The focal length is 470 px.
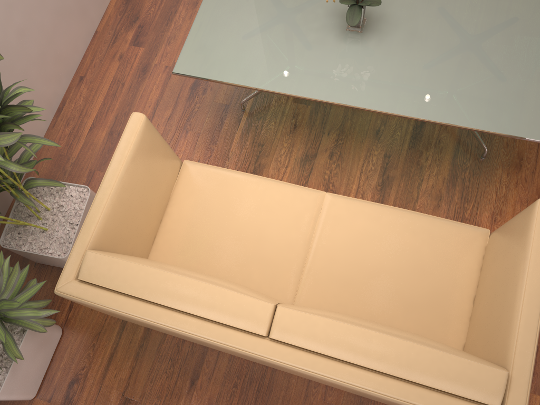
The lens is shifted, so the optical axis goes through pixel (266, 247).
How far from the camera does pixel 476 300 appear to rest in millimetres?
1990

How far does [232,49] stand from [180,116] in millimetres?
727

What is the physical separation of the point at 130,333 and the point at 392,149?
183cm

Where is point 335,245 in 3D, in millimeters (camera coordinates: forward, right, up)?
(2152, 319, 10)

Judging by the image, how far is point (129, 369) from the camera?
2530 millimetres

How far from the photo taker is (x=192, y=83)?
3.05 metres

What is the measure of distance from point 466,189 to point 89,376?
232cm

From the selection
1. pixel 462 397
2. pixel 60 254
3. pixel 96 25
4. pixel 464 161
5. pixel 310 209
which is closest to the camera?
pixel 462 397

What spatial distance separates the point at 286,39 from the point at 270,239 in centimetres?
104

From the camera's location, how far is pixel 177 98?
9.95ft

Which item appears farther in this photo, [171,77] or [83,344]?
[171,77]

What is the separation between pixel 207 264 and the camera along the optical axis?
7.27 feet

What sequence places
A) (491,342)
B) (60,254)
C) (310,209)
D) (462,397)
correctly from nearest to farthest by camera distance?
(462,397), (491,342), (310,209), (60,254)

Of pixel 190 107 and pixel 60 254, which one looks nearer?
pixel 60 254

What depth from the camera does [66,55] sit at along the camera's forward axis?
309 centimetres

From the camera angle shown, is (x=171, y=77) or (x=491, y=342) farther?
(x=171, y=77)

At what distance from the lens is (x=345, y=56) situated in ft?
7.52

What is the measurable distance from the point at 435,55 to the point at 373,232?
0.91m

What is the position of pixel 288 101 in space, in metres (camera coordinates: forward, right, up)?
(2.91, 0.14, 0.92)

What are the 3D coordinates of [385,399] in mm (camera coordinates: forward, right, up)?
(1622, 413, -531)

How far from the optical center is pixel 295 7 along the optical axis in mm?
2425

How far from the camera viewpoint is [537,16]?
2.21 meters

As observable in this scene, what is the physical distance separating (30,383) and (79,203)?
993 millimetres
